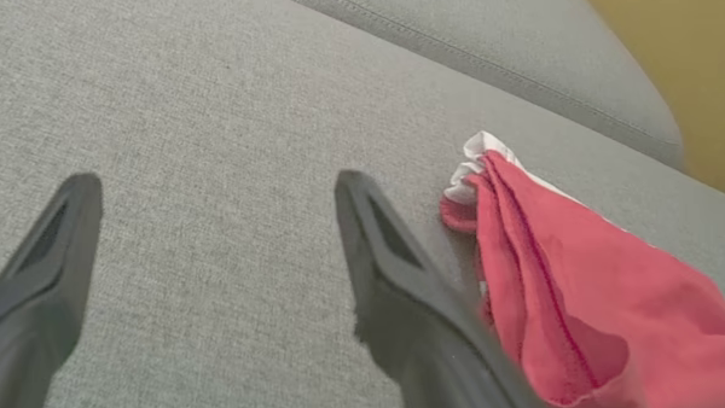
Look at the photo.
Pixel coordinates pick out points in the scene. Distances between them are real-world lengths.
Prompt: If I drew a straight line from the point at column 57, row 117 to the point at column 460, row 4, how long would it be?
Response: 54.3 centimetres.

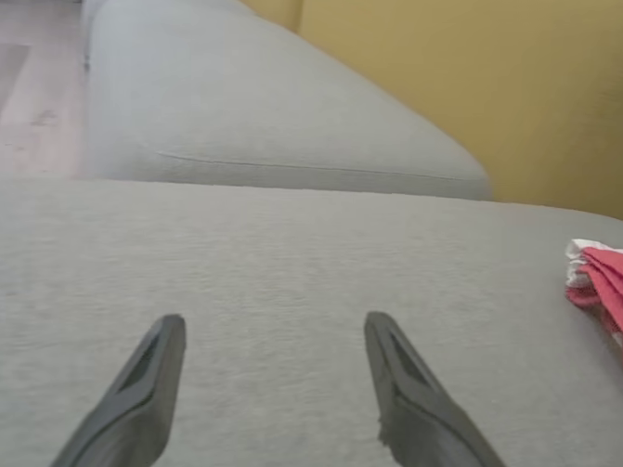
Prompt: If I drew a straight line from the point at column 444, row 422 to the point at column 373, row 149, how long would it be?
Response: 57.6 centimetres.

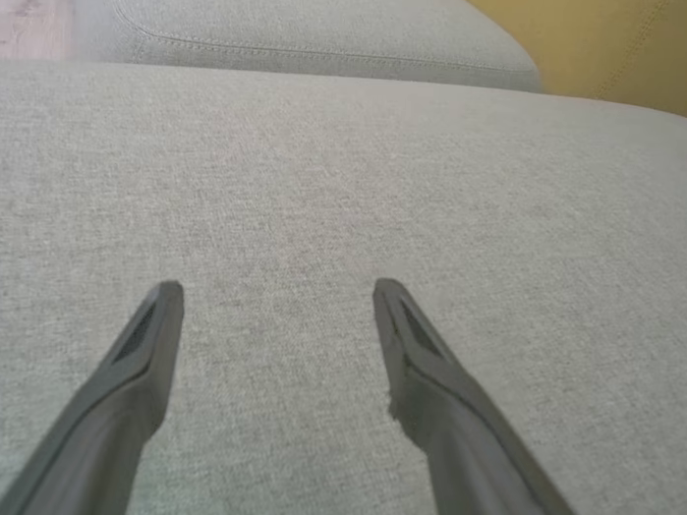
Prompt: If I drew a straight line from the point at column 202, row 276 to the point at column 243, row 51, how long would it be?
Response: 36.2 centimetres.

